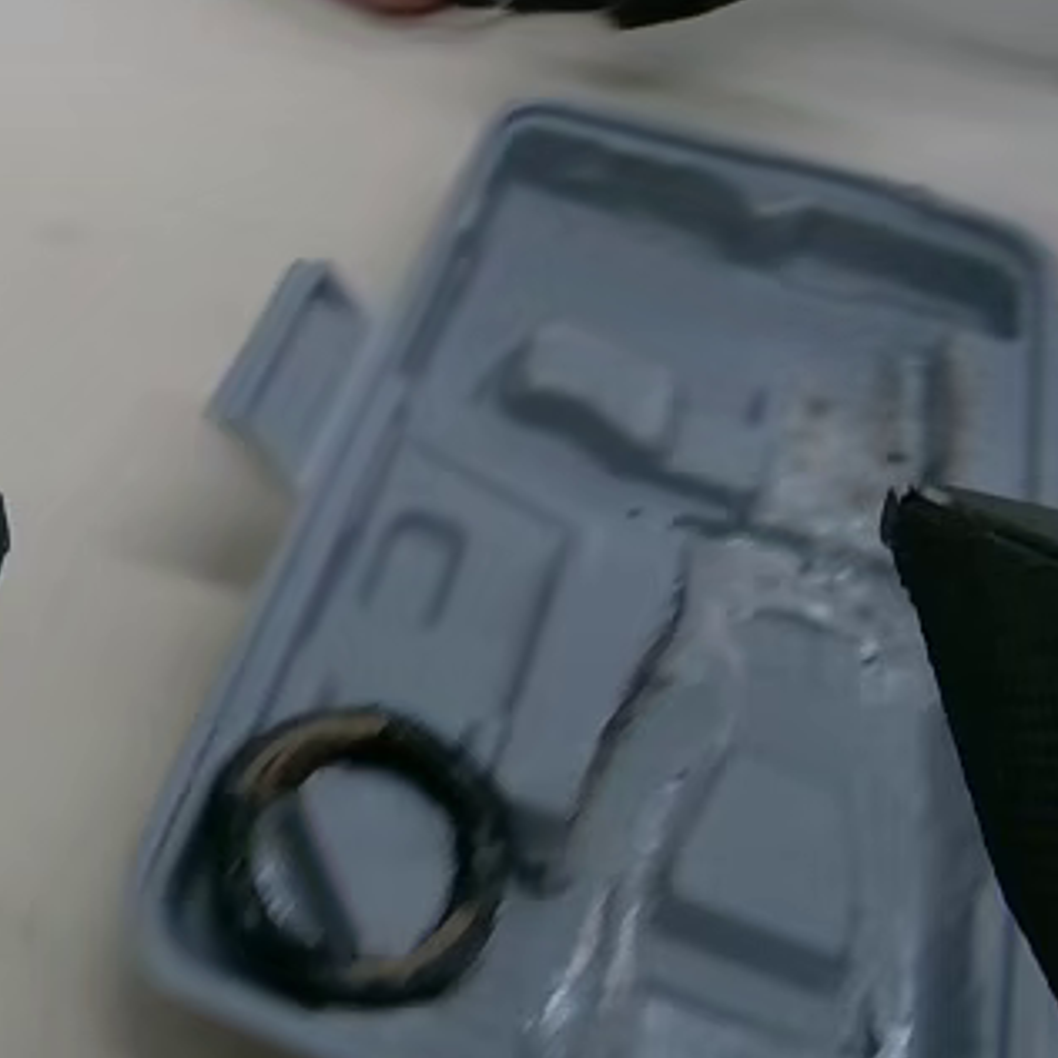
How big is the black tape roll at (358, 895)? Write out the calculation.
Actual size ~ 4.3 cm
Edge pixels: (358, 708), (358, 1006)
Size in the image = 1006 - 708 = 298 px
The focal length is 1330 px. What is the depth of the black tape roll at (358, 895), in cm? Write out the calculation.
Depth = focal length * actual size / size in the image = 1330 * 4.3 / 298 = 19.2 cm
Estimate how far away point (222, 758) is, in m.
0.199
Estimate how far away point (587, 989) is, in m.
0.186
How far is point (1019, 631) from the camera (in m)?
0.084
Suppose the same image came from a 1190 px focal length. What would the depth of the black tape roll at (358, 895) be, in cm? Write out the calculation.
Depth = focal length * actual size / size in the image = 1190 * 4.3 / 298 = 17.2 cm
